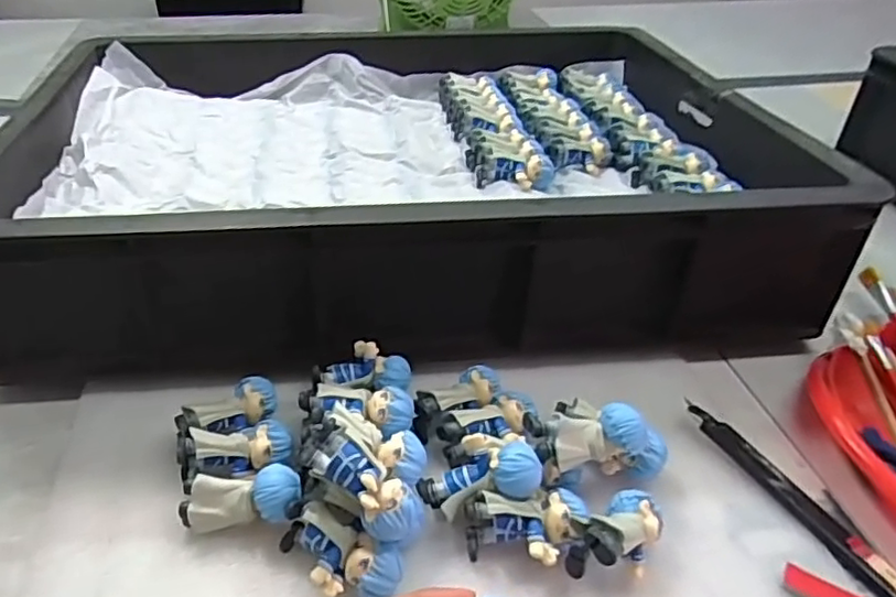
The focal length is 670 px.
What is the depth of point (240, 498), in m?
0.34
